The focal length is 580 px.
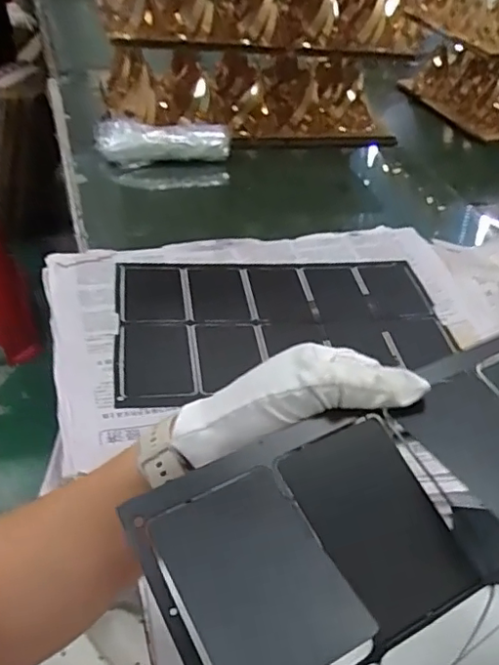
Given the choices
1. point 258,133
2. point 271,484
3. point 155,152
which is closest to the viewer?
point 271,484

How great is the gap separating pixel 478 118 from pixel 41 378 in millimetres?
1163

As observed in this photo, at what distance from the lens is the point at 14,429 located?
1410mm

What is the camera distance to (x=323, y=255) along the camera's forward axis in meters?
0.615

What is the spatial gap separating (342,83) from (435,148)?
29.6cm

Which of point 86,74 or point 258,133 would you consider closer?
point 258,133

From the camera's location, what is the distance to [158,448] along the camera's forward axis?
29.7 centimetres

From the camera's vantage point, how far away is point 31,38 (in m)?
2.299

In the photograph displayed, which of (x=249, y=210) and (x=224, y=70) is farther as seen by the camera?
(x=224, y=70)

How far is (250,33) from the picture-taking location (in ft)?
3.038

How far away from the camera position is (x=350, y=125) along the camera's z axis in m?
1.064

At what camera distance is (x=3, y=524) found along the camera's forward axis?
1.073ft

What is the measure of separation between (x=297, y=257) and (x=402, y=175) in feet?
2.840

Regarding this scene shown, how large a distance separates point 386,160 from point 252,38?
516 millimetres

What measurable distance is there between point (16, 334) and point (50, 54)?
699 mm

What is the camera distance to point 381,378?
265mm

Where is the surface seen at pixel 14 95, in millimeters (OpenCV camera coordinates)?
(-610, -613, 1672)

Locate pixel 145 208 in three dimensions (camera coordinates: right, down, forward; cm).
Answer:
(-16.2, -19.2, 97.0)

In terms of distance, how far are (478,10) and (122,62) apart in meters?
0.635

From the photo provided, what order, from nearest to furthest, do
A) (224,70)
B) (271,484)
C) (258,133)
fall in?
(271,484) → (258,133) → (224,70)

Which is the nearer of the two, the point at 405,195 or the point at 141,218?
the point at 141,218

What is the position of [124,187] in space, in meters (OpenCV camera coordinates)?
(-0.185, -0.215, 0.930)

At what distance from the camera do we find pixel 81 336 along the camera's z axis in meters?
0.491
